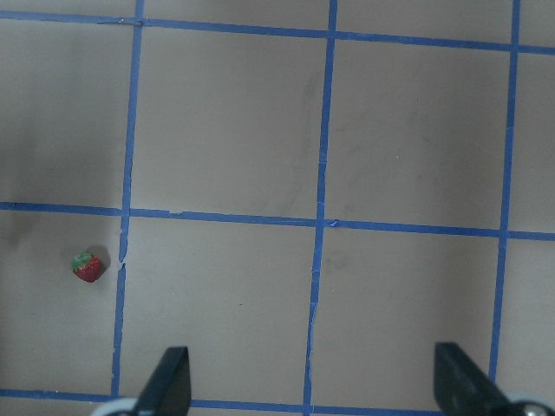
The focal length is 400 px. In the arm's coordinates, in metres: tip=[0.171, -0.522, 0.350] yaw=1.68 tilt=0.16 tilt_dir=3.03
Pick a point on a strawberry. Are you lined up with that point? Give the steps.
Strawberry: pixel (88, 266)
Spot straight below the gripper: (283, 268)
Offset right in the picture ≈ -0.230 m
Offset up in the picture ≈ 0.012 m
Picture right, in the arm's axes = (cos(yaw), sin(yaw)) = (cos(1.68), sin(1.68)) = (-0.109, 0.994)
Picture up, in the arm's axes = (-sin(yaw), cos(yaw)) = (-0.994, -0.109)
Move = offset right × picture right + offset up × picture up = -0.230 × (-0.109, 0.994) + 0.012 × (-0.994, -0.109) = (0.013, -0.230) m
New position = tip + move = (0.171, -0.522) + (0.013, -0.230) = (0.184, -0.752) m
Distance to move = √(0.013² + (-0.230)²) = 0.230 m
Lined up (within 0.02 m)? 0.230 ≥ 0.02, so no
